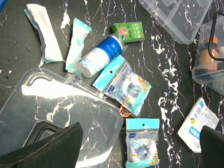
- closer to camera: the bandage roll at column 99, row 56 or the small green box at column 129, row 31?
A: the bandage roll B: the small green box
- A
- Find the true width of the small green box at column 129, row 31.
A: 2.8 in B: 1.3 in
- B
